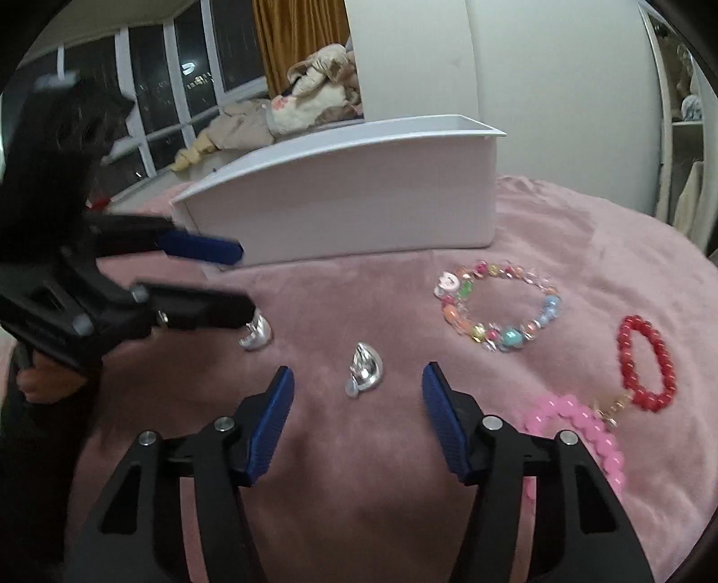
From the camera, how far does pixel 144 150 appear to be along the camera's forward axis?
155.8cm

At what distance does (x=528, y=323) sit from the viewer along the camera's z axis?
0.141 metres

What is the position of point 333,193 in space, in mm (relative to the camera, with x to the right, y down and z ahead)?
(-20, -80, 199)

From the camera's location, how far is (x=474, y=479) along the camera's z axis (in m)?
0.061

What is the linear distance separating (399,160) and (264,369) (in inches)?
6.51

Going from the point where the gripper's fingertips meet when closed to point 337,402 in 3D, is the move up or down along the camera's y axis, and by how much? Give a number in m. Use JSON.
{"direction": "down", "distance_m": 0.019}

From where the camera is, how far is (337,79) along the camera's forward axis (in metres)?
0.931

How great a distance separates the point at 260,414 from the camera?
8.2 cm

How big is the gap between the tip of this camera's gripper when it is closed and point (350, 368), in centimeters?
2.6

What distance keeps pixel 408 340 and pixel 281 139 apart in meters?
1.414

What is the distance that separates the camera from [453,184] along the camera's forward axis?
0.588 feet

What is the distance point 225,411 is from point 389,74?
3.090ft

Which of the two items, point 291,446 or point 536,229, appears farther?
point 536,229

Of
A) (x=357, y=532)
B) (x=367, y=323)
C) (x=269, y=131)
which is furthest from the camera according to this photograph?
(x=269, y=131)

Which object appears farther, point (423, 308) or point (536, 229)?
point (536, 229)

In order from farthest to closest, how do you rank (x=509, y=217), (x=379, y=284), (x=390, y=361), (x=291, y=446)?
(x=509, y=217) > (x=379, y=284) > (x=390, y=361) > (x=291, y=446)

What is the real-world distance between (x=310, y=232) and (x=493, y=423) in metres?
0.202

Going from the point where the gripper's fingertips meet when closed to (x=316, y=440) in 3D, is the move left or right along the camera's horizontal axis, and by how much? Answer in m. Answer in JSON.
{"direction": "left", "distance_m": 0.023}

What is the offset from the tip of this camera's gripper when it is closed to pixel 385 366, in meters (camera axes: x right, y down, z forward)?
(0.014, 0.001, 0.020)

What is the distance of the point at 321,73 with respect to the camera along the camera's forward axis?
913mm

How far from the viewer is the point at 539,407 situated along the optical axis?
11.0 centimetres

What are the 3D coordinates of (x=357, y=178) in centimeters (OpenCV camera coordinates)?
(-0.1, -8.7, 18.7)

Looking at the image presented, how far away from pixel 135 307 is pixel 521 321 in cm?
19.1

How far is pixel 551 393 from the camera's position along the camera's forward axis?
0.370 ft

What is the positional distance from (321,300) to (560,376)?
0.162m

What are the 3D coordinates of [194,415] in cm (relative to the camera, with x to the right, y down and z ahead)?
(-10.3, 7.4, 13.9)

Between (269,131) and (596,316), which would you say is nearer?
(596,316)
